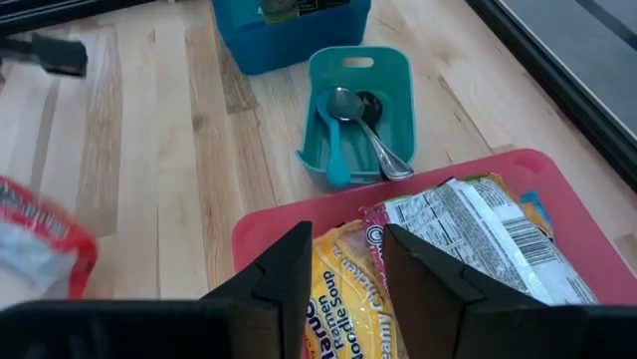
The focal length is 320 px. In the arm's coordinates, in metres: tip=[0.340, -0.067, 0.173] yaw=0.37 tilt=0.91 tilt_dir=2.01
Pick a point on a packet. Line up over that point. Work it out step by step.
Packet: pixel (350, 325)
Going straight down, the gripper lands at: (350, 311)
Gap right in the image ≈ 0.000 m
Gap up in the image ≈ -0.009 m
Image right, in the arm's axes = (cos(yaw), sin(yaw)) = (cos(0.37), sin(0.37)) = (0.932, 0.362)
Image up, in the arm's axes = (-sin(yaw), cos(yaw)) = (-0.362, 0.932)
Move = gap right * image right + gap up * image up = 0.000 * (0.932, 0.362) + (-0.009) * (-0.362, 0.932) = (0.003, -0.008) m
Goal = tip + move = (0.340, -0.067) + (0.003, -0.008) = (0.343, -0.075) m
Length of the move = sqrt(0.003^2 + (-0.008)^2) = 0.009 m
Lined up to begin with (within 0.02 m)? 0.009 < 0.02, so yes
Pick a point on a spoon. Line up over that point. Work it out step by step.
Spoon: pixel (345, 106)
Going straight down, the gripper lands at: (350, 311)
Gap right in the image ≈ 0.004 m
Gap up in the image ≈ 0.216 m
Image right, in the arm's axes = (cos(yaw), sin(yaw)) = (cos(0.37), sin(0.37)) = (0.932, 0.362)
Image up, in the arm's axes = (-sin(yaw), cos(yaw)) = (-0.362, 0.932)
Move = gap right * image right + gap up * image up = 0.004 * (0.932, 0.362) + 0.216 * (-0.362, 0.932) = (-0.074, 0.203) m
Goal = tip + move = (0.340, -0.067) + (-0.074, 0.203) = (0.266, 0.136) m
Length of the move = sqrt((-0.074)^2 + 0.203^2) = 0.216 m
Lined up to begin with (within 0.02 m)? 0.216 >= 0.02, so no
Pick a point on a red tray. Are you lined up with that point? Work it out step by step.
Red tray: pixel (528, 170)
Going straight down, the gripper lands at: (350, 311)
Gap right in the image ≈ 0.146 m
Gap up in the image ≈ 0.102 m
Image right, in the arm's axes = (cos(yaw), sin(yaw)) = (cos(0.37), sin(0.37)) = (0.932, 0.362)
Image up, in the arm's axes = (-sin(yaw), cos(yaw)) = (-0.362, 0.932)
Move = gap right * image right + gap up * image up = 0.146 * (0.932, 0.362) + 0.102 * (-0.362, 0.932) = (0.099, 0.148) m
Goal = tip + move = (0.340, -0.067) + (0.099, 0.148) = (0.439, 0.081) m
Length of the move = sqrt(0.099^2 + 0.148^2) = 0.178 m
Lined up (within 0.02 m)? 0.178 >= 0.02, so no
